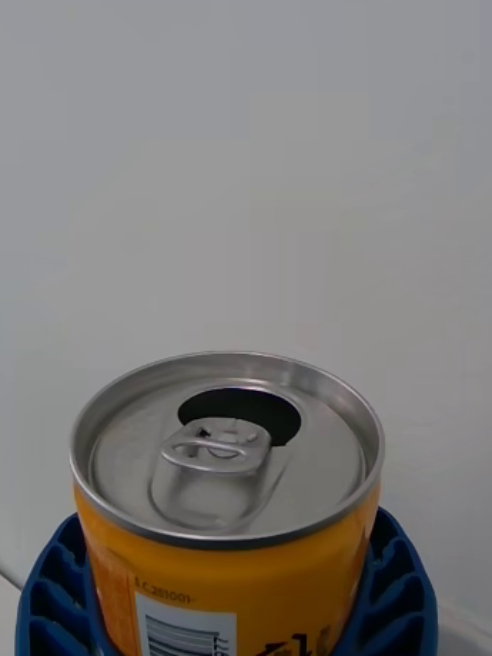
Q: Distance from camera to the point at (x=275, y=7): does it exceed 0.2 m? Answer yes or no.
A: no
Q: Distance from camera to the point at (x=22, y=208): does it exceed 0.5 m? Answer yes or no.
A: no
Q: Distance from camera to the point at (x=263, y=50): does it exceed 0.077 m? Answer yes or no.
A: yes
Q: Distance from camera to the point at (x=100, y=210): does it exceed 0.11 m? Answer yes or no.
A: yes
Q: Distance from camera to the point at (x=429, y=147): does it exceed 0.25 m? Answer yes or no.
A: no
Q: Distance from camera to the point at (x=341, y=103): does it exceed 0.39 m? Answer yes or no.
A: no
